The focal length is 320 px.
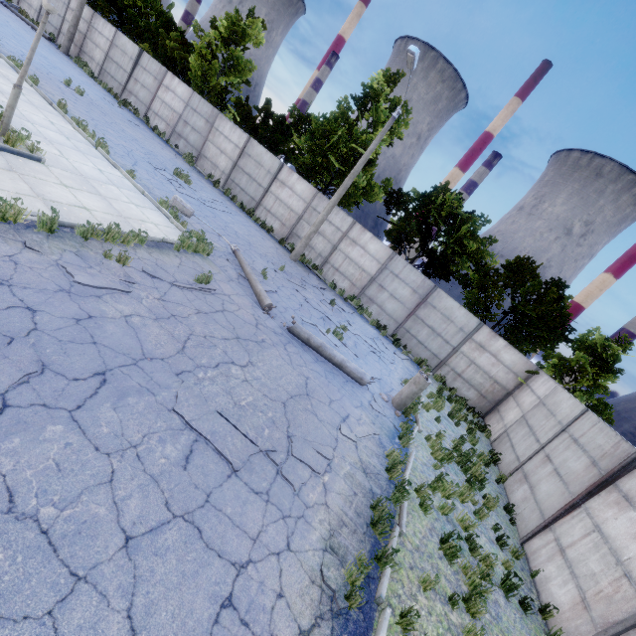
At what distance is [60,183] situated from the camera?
26.7 feet

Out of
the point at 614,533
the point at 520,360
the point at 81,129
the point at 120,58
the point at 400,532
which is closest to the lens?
the point at 400,532

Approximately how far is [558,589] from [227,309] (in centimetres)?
980

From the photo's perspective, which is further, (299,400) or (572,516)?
(572,516)

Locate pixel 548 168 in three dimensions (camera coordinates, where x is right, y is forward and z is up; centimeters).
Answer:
(5516, 7625, 3586)

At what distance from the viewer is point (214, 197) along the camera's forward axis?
17.5 metres

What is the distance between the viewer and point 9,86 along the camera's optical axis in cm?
1128

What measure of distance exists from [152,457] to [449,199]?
70.8 ft

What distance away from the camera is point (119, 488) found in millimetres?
3578

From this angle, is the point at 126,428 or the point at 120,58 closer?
the point at 126,428

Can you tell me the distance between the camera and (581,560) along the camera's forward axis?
684 centimetres

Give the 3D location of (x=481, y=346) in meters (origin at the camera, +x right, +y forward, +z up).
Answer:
(8.37, 16.28, -1.45)

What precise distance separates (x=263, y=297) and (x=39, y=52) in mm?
23019

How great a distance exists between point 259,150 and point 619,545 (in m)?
22.1

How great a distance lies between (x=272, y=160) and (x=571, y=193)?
78.2 metres

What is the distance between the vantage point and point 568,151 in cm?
7125

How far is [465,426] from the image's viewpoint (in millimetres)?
13633

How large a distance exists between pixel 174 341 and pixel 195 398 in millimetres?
1442

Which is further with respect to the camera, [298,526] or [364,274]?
[364,274]

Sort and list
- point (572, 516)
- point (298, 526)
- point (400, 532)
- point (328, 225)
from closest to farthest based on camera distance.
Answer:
point (298, 526) → point (400, 532) → point (572, 516) → point (328, 225)

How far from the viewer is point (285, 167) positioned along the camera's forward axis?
19234mm

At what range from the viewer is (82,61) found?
23.7m

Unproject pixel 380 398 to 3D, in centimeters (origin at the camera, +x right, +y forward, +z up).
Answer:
(196, 1003, -255)
